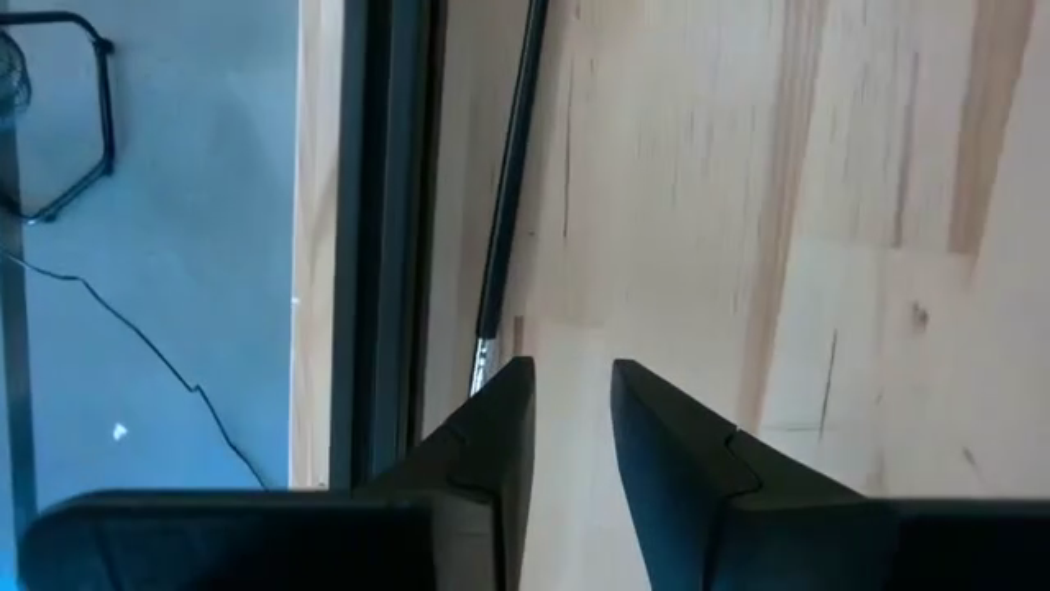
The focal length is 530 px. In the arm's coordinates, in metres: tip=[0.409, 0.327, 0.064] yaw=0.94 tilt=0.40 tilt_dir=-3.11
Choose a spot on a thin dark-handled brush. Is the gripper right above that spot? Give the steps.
Thin dark-handled brush: at (511, 197)
Going straight down, the gripper lands at: (598, 366)
Error right in the picture ≈ -0.022 m
Error up in the picture ≈ 0.045 m
Picture right, in the arm's axes = (cos(yaw), sin(yaw)) = (cos(0.94), sin(0.94)) = (0.590, 0.808)
Picture up, in the arm's axes = (-sin(yaw), cos(yaw)) = (-0.808, 0.590)
Move = error right × picture right + error up × picture up = -0.022 × (0.590, 0.808) + 0.045 × (-0.808, 0.590) = (-0.049, 0.009) m
New position = tip + move = (0.409, 0.327) + (-0.049, 0.009) = (0.360, 0.336) m
Distance to move = √((-0.049)² + 0.009²) = 0.050 m
Lined up (within 0.02 m)? 0.050 ≥ 0.02, so no
